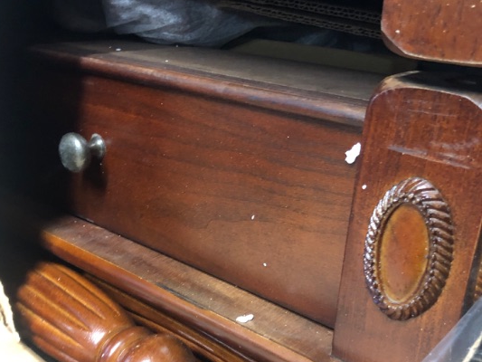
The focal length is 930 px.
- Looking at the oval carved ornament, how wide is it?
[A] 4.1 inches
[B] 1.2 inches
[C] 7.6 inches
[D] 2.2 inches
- D
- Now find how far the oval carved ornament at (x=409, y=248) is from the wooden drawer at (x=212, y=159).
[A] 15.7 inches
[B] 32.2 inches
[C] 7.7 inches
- C
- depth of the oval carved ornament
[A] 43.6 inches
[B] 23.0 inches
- B
